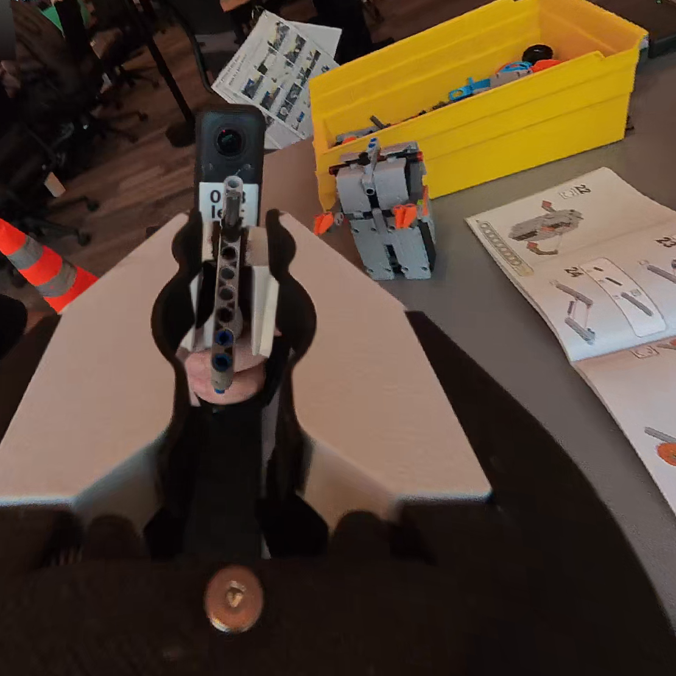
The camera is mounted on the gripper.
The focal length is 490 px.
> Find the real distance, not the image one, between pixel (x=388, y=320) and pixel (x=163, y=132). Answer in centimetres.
349.5 centimetres.
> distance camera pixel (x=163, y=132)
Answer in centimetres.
305.5 centimetres.
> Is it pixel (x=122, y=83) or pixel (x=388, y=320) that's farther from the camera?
Pixel (x=122, y=83).
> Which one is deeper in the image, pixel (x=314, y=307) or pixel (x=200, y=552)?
Pixel (x=200, y=552).
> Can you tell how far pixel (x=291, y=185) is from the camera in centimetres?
63.8 centimetres.
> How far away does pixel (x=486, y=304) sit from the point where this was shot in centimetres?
41.9 centimetres.
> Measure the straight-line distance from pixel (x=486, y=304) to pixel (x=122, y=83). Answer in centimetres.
490.5 centimetres.
